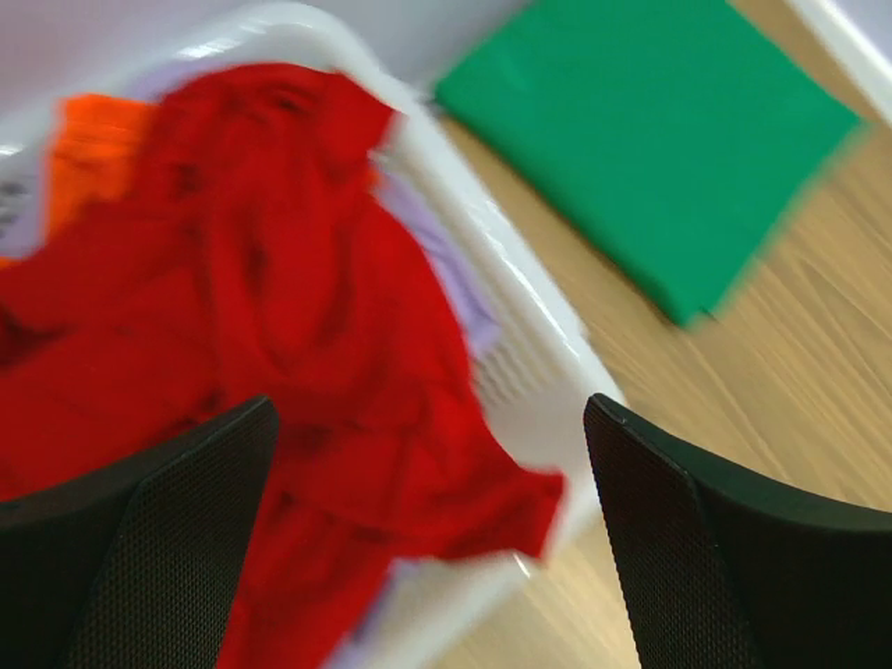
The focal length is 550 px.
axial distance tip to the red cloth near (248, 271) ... 6.1 centimetres
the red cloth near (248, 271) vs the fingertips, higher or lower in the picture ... higher
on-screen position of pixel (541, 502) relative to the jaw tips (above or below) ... below
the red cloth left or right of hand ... left
